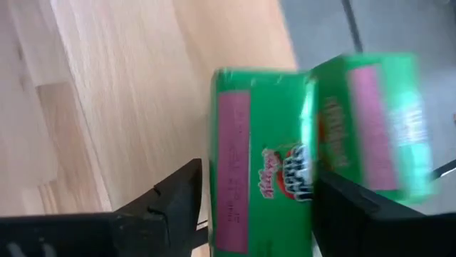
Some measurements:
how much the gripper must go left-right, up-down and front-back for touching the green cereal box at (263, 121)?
right 0 millimeters; up 29 millimeters; back 19 millimeters
